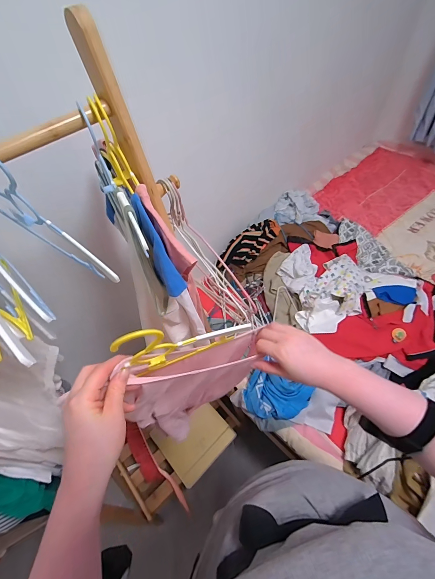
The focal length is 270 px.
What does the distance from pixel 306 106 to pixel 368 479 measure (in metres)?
2.28

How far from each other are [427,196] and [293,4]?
1397 millimetres

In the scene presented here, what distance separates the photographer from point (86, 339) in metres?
0.80

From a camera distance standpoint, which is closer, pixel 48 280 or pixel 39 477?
pixel 39 477

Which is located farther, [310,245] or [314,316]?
[310,245]

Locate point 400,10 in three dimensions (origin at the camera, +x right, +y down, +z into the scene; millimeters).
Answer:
(893, -1364, 1336)

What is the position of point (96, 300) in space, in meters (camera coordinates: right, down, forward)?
(-0.356, 0.031, 0.809)

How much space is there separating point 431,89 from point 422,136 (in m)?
0.23

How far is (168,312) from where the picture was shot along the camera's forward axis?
1.564 ft

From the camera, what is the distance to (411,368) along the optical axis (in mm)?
948

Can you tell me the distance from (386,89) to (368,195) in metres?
0.69

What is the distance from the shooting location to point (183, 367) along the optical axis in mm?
436

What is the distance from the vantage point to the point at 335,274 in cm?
106.9

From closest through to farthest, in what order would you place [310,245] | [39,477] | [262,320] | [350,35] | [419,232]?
[39,477], [262,320], [310,245], [419,232], [350,35]

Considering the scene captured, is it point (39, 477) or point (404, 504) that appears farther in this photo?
point (404, 504)

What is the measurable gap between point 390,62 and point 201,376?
200.3cm

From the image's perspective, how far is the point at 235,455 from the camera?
1.32 m

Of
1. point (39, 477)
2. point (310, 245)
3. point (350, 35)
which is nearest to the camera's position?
point (39, 477)

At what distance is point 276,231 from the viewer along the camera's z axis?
125.7cm

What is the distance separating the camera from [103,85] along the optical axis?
0.32 m

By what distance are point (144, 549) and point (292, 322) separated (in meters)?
1.14

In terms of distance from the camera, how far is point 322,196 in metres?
1.52

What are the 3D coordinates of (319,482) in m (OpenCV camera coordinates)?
(0.147, 0.277, 0.393)
